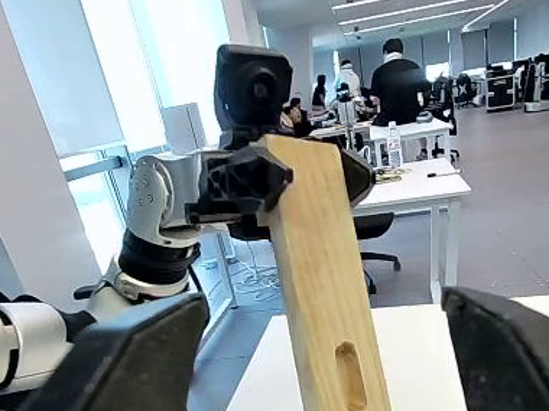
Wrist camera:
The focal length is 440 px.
How far does the surface at [126, 333] sit from the surface at [327, 374]?
(A) 22cm (B) 13cm (C) 4cm (D) 7cm
B
How far from the camera would you say the surface at [78, 319] is?
(A) 138cm (B) 75cm (C) 41cm
C
Which one's nearer, the surface at [132, 225] or the surface at [123, 400]?
(A) the surface at [132, 225] (B) the surface at [123, 400]
B
what is distance of the surface at [302, 179] to the camera
(A) 20cm (B) 11cm
A
Need to know the nearer one: the surface at [126, 333] or the surface at [278, 179].
(A) the surface at [278, 179] (B) the surface at [126, 333]
B
how far away is the surface at [327, 374] from the camera in this shot
(A) 8cm (B) 12cm (C) 18cm (D) 6cm
C
Estimate the true distance between the surface at [123, 400] and the surface at [278, 179].
(A) 7cm (B) 13cm (C) 22cm (D) 39cm
B
What's the 3D distance the surface at [132, 225] to the surface at [302, 179]?
(A) 22cm (B) 11cm
A
